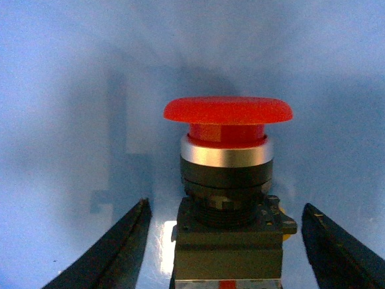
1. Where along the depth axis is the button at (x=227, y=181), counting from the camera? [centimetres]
8.2 centimetres or so.
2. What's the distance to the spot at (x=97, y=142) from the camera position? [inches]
4.6 inches from the camera.
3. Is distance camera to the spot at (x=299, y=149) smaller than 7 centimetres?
No
